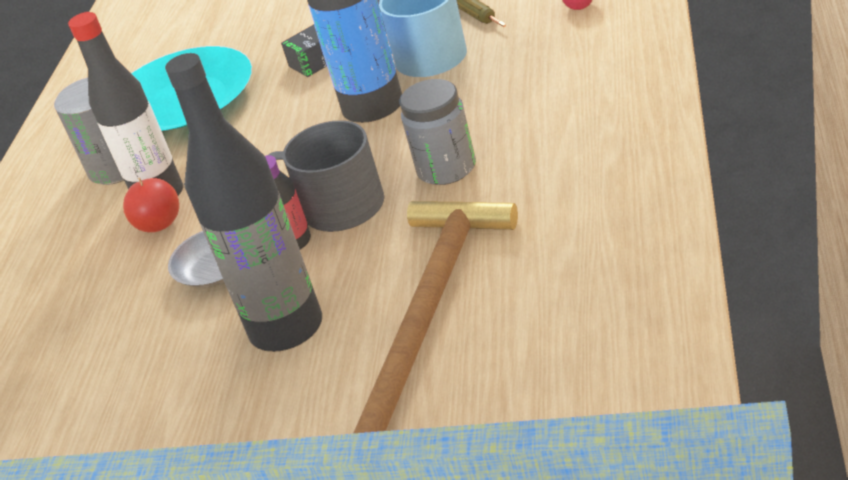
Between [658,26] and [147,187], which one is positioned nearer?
[147,187]

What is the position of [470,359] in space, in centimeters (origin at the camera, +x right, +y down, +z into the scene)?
(4.2, 10.8, 112.8)

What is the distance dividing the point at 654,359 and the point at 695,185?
24.2cm

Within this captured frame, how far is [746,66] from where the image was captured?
295.9 centimetres

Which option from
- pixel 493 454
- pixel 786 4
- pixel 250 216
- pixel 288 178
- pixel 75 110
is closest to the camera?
pixel 493 454

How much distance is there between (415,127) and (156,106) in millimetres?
453

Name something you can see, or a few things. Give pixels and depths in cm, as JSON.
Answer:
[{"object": "mug", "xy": [337, 186], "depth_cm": 128.2}, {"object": "hammer", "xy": [428, 294], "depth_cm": 117.2}]

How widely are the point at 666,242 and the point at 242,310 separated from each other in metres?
0.406

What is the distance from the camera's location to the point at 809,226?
2485 mm

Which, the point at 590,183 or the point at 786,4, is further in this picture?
the point at 786,4

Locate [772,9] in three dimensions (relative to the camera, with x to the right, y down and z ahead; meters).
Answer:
(0.869, -0.575, 3.125)

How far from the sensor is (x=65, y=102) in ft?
4.698

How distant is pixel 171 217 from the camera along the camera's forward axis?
4.492 ft

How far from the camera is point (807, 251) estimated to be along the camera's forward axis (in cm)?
243.2

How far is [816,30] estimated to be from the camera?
70.08 inches

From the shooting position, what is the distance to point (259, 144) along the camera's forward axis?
4.861 ft

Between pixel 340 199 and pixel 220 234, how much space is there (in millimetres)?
212

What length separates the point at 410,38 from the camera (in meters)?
1.486
